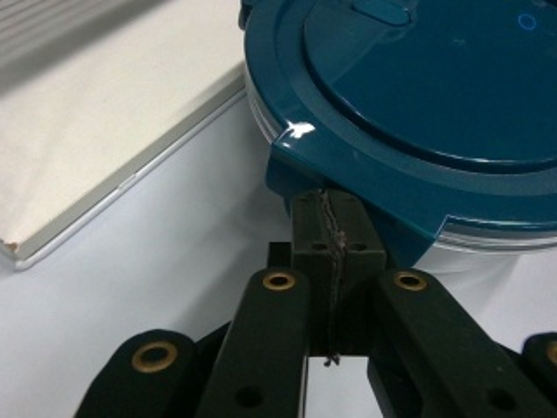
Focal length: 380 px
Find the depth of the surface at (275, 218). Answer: I'd say 17.1 centimetres.
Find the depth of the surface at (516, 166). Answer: I'd say 9.2 centimetres.
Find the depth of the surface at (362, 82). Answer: I'd say 10.2 centimetres.
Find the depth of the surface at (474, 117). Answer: I'd say 9.8 centimetres.
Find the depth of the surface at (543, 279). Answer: I'd say 15.9 centimetres.
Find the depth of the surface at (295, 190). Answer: I'd say 10.0 centimetres.
